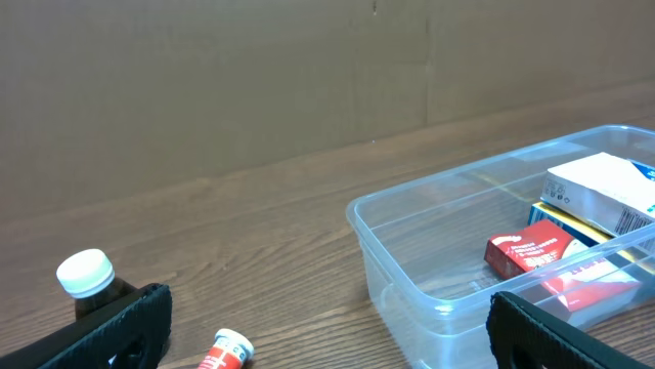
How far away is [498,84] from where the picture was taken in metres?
0.671

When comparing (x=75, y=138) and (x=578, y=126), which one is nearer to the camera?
(x=75, y=138)

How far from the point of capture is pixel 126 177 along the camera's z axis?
55.7 centimetres

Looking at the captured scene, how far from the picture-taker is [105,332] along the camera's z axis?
69mm

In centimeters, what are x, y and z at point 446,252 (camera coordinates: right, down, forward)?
(12.2, 7.0, 34.7)

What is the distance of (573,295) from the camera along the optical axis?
22.7cm

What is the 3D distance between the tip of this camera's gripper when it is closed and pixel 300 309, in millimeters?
235

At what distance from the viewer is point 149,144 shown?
54.3 cm

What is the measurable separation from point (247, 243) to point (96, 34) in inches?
14.30

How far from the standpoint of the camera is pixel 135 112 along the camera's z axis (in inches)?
20.33

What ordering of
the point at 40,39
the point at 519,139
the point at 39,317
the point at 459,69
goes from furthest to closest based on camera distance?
the point at 459,69
the point at 519,139
the point at 40,39
the point at 39,317

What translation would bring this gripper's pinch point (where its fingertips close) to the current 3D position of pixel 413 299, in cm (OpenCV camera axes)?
(4.9, 3.1, 9.4)

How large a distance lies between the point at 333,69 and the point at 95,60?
356mm

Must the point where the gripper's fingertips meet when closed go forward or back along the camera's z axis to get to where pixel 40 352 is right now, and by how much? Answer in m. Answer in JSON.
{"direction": "back", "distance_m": 0.038}

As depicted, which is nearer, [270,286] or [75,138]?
[270,286]

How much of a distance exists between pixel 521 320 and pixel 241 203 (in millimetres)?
459

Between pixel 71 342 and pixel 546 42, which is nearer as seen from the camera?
pixel 71 342

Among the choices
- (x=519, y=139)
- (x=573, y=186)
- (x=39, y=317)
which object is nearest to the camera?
(x=573, y=186)

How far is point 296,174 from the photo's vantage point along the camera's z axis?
22.13 inches

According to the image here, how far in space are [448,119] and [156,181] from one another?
567 mm

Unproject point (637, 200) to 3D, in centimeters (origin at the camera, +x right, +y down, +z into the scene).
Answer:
(25.6, 1.2, 27.4)

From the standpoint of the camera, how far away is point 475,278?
12.46 inches

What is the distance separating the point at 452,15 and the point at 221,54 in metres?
0.405

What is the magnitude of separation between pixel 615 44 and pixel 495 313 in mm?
901

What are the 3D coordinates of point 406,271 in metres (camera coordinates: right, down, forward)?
(0.078, 0.085, 0.334)

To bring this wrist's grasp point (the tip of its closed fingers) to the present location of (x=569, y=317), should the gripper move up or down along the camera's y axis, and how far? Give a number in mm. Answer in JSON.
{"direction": "down", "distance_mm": 63}

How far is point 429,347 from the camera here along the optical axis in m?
0.220
